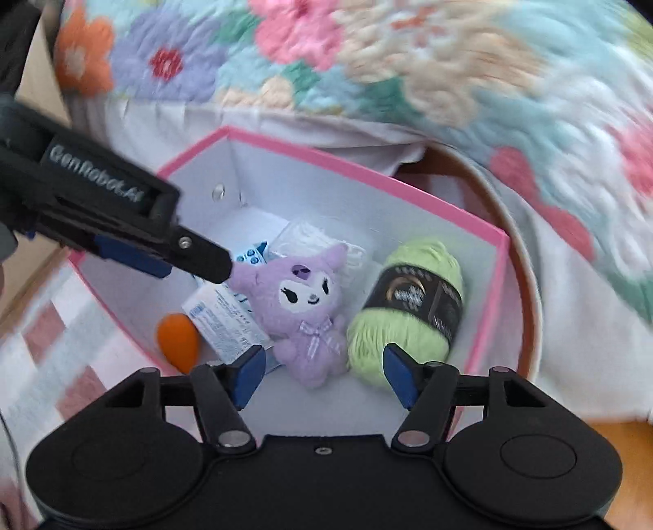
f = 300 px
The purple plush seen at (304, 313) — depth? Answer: 22.1 cm.
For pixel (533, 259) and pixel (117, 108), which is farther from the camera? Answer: Pixel (117, 108).
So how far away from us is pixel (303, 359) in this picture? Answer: 21.9 cm.
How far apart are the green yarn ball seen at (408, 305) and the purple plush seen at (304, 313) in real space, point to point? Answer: 7.5 cm.
